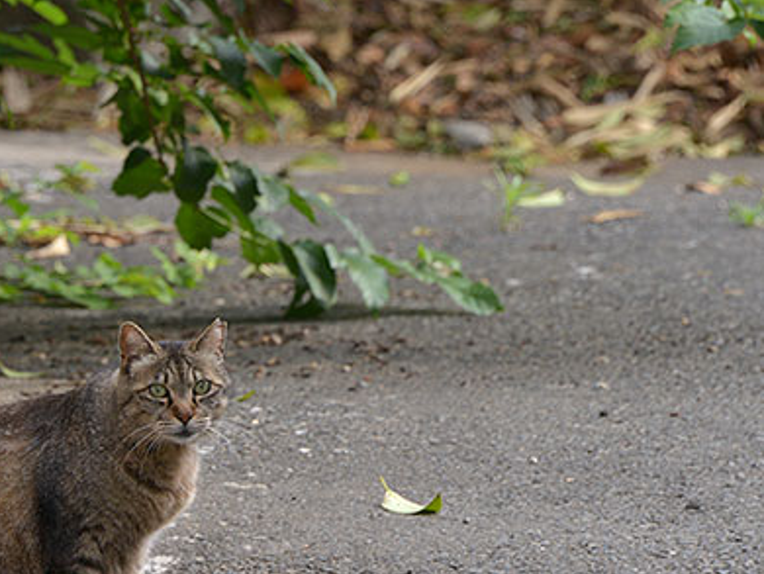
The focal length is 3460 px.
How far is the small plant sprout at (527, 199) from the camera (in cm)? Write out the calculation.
Edge pixels: (500, 200), (566, 200)
Real size ≈ 32.7 cm
Size in pixels = 566 - 500 = 66 px
Depth = focal length · real size / size in pixels = 3460 · 32.7 / 66 = 1714.3 cm
